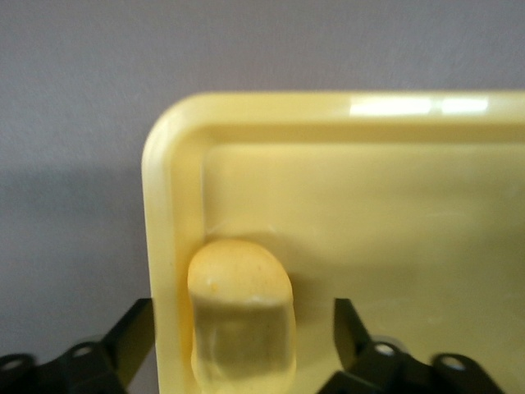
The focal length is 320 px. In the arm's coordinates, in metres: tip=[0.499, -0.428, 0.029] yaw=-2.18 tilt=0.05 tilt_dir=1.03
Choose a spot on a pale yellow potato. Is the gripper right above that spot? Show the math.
Pale yellow potato: pixel (243, 312)
Spot straight below the gripper: (246, 316)
Error right in the image ~ -0.002 m
Error up in the image ~ 0.002 m
Image right, in the arm's axes = (cos(yaw), sin(yaw)) = (cos(-2.18), sin(-2.18)) = (-0.572, -0.820)
Image up, in the arm's axes = (-sin(yaw), cos(yaw)) = (0.820, -0.572)
Move = error right * image right + error up * image up = -0.002 * (-0.572, -0.820) + 0.002 * (0.820, -0.572) = (0.003, 0.000) m
New position = tip + move = (0.499, -0.428) + (0.003, 0.000) = (0.502, -0.428) m
Length of the move = sqrt(0.003**2 + 0.000**2) = 0.003 m
Lined up (within 0.02 m)? 0.003 < 0.02, so yes
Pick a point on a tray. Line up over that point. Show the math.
Tray: pixel (169, 197)
Spot straight below the gripper: (246, 316)
Error right in the image ~ -0.043 m
Error up in the image ~ 0.064 m
Image right, in the arm's axes = (cos(yaw), sin(yaw)) = (cos(-2.18), sin(-2.18)) = (-0.572, -0.820)
Image up, in the arm's axes = (-sin(yaw), cos(yaw)) = (0.820, -0.572)
Move = error right * image right + error up * image up = -0.043 * (-0.572, -0.820) + 0.064 * (0.820, -0.572) = (0.077, -0.001) m
New position = tip + move = (0.499, -0.428) + (0.077, -0.001) = (0.576, -0.429) m
Length of the move = sqrt(0.077**2 + (-0.001)**2) = 0.077 m
Already lined up (within 0.02 m)? 0.077 >= 0.02, so no
